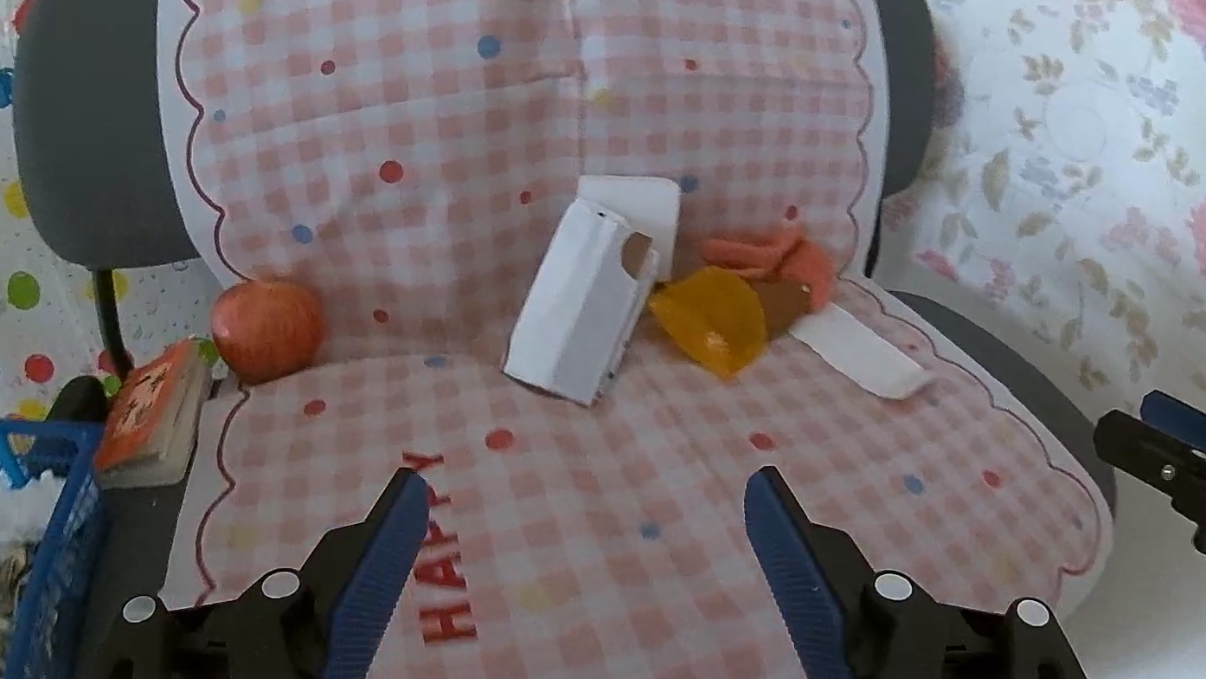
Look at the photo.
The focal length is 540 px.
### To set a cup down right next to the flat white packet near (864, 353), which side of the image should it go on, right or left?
right

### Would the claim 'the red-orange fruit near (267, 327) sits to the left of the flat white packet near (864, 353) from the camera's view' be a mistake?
no

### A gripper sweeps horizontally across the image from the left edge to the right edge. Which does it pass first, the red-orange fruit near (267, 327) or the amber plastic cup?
the red-orange fruit

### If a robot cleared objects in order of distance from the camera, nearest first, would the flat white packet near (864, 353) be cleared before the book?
no

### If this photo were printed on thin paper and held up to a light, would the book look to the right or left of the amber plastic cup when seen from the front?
left

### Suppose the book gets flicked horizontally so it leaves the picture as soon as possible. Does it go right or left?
left

